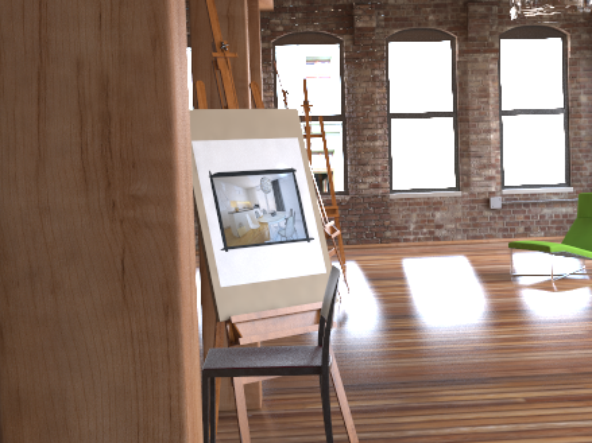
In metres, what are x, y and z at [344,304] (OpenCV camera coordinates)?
(0.42, 0.71, 10.21)

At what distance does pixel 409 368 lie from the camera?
7.28m

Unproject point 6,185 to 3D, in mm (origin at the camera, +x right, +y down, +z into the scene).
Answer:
(-441, -56, 1866)

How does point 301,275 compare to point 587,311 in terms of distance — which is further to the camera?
point 587,311

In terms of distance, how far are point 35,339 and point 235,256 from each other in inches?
135

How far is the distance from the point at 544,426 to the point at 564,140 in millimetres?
10471

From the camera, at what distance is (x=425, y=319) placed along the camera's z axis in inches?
361

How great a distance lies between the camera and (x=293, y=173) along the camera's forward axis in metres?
5.64

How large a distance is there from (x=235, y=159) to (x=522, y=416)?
1.93 m

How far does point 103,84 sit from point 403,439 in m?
3.99

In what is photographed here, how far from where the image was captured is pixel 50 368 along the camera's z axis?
74.2 inches

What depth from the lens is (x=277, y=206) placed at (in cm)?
553

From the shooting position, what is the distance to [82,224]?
6.14 ft

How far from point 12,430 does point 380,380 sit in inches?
204

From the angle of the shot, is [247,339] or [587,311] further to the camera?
[587,311]

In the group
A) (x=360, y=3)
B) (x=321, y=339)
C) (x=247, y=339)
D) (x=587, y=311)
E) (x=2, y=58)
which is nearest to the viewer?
(x=2, y=58)

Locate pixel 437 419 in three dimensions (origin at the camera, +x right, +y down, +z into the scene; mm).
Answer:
(706, 987, 5932)

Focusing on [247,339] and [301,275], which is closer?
[247,339]

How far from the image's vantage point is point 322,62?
15.6m

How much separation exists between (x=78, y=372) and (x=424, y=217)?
13829 mm

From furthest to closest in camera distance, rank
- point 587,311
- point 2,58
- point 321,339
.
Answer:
point 587,311 > point 321,339 > point 2,58

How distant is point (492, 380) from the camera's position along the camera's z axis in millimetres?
6804

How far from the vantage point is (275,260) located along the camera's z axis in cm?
545
